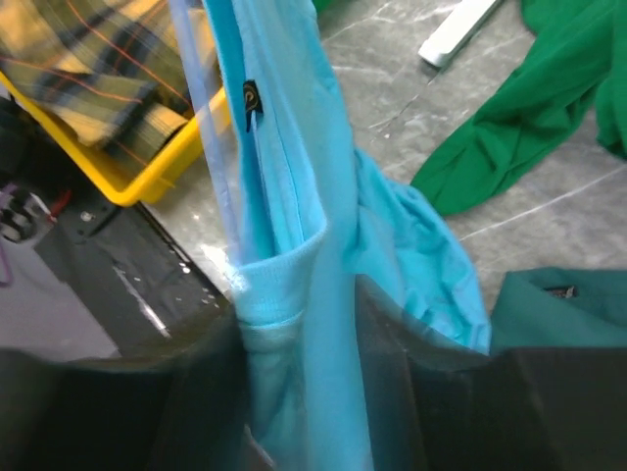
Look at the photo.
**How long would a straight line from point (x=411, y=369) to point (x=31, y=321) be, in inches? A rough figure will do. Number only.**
21

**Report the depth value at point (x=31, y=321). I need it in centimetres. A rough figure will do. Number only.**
45

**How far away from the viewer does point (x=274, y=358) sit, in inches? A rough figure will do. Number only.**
5

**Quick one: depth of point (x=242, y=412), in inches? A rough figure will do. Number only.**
5

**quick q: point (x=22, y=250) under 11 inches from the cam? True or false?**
False.

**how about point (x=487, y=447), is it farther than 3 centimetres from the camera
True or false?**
True.

